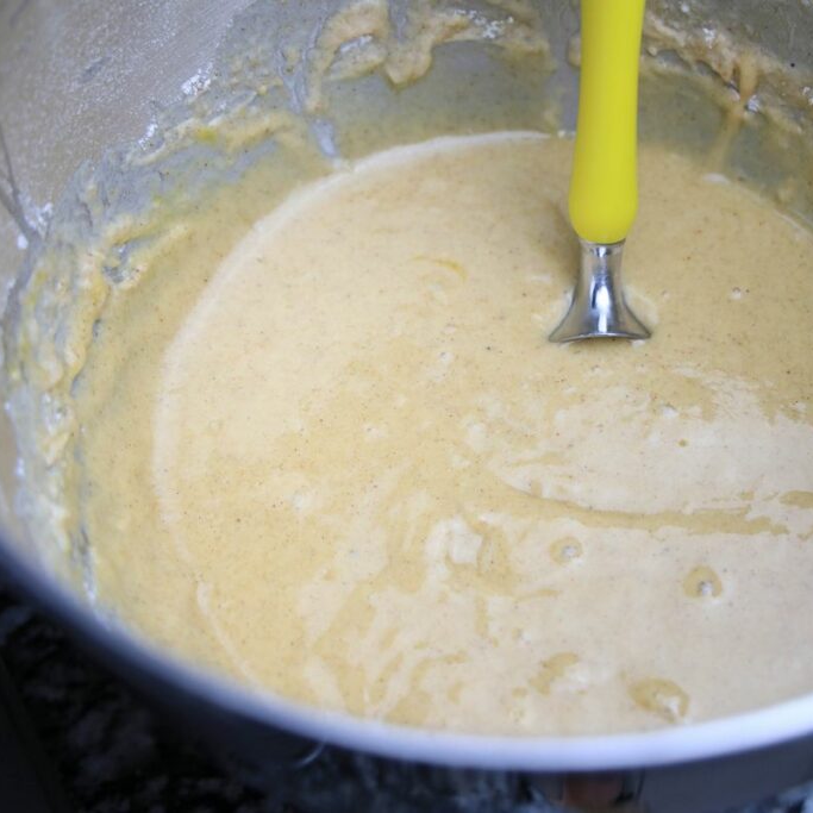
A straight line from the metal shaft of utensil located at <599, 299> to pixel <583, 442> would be 38 millimeters long.
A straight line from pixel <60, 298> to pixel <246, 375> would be 48 millimeters long.
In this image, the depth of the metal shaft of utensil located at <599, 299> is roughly 437 millimeters.
